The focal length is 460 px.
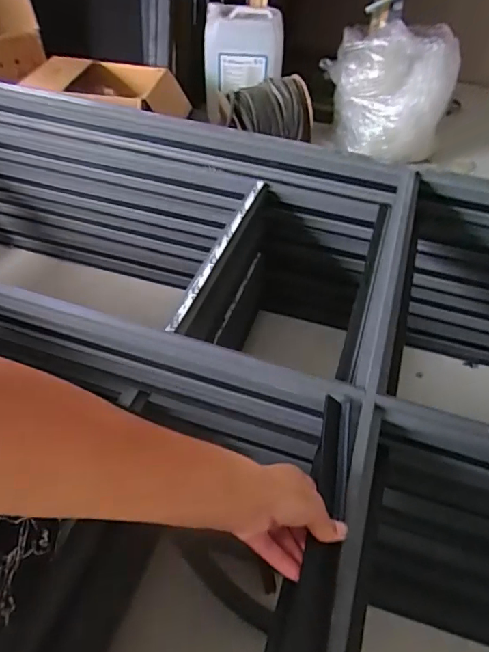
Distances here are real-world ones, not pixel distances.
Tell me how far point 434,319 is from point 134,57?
5.033 feet

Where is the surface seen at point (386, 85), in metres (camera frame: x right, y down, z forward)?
(0.473, -0.803, 1.539)

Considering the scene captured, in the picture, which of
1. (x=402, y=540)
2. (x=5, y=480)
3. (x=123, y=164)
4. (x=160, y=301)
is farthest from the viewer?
(x=160, y=301)

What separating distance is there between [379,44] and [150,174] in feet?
3.045

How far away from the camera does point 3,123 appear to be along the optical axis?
1.143m

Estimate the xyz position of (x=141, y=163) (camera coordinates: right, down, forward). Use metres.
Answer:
(-0.242, -0.381, 1.085)

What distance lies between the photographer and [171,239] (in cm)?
116.5

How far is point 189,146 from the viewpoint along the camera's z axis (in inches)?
40.28

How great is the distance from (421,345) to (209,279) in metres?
0.573

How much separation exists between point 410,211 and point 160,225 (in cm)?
62.0

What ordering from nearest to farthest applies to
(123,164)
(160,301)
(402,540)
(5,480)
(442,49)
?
1. (5,480)
2. (402,540)
3. (123,164)
4. (160,301)
5. (442,49)

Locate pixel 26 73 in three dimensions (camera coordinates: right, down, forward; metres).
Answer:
(-0.739, -0.858, 1.587)

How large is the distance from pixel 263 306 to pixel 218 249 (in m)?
0.364

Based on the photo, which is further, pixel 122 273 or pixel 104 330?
pixel 122 273

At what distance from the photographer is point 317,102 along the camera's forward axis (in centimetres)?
186.1

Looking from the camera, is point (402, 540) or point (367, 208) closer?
point (402, 540)

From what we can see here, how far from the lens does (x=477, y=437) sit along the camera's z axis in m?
0.504

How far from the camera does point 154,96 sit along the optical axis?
5.481ft

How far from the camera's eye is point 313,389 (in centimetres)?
52.8

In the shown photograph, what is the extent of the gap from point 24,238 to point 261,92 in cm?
88.5

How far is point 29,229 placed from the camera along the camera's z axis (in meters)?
1.283

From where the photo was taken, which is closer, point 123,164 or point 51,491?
point 51,491

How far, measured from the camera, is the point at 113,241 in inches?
48.21
